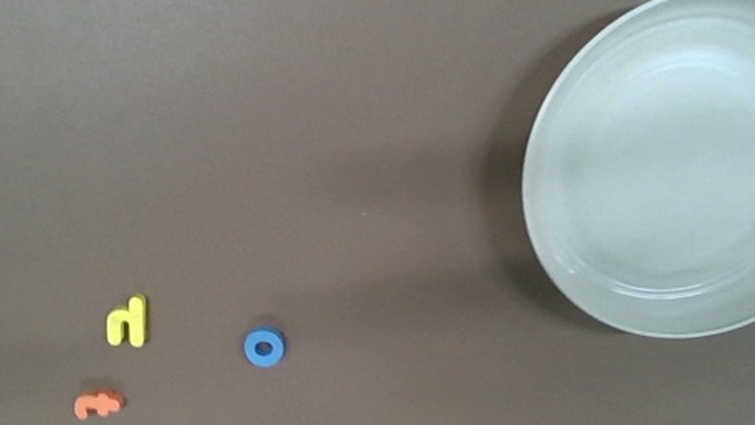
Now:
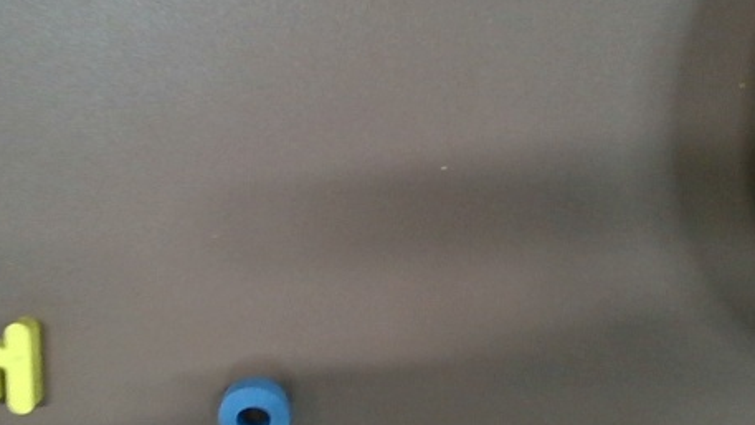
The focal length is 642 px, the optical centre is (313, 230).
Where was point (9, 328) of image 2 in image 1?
[130, 300]
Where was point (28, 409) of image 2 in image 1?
[140, 344]
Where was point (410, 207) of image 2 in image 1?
[346, 234]
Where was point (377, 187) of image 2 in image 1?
[329, 223]
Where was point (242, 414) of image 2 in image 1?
[257, 345]
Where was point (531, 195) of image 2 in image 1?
[410, 228]
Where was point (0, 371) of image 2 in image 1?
[126, 323]
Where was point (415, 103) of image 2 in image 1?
[348, 180]
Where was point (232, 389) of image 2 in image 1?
[252, 331]
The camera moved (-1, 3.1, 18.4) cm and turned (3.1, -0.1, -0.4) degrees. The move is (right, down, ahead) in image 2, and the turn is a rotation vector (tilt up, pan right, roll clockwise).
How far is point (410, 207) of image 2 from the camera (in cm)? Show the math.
In image 1: (346, 234)
Lens distortion: small
Without the rotation = (346, 234) rotated by (-3.1, 0.1, 0.4) degrees = (347, 269)
Parallax in x = 347 - 410 = -63 px
Pixels from centre = 347 - 313 = 34 px
Depth = (focal length × move right - pixels from centre × move ahead) / parallax = (642 × (-1) - 34 × 18.4) / (-63) = (-642 - 625.6) / (-63) = -1267.6 / (-63) = 20.1 cm
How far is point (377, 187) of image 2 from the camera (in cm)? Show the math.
In image 1: (329, 223)
Lens distortion: small
Without the rotation = (329, 223) rotated by (-3.1, 0.1, 0.4) degrees = (330, 258)
Parallax in y = 258 - 187 = 71 px
Pixels from centre = 258 - 230 = 28 px
Depth = (focal length × move down - pixels from centre × move ahead) / parallax = (642 × 3.1 - 28 × 18.4) / 71 = (1990.2 - 515.2) / 71 = 1475 / 71 = 20.8 cm
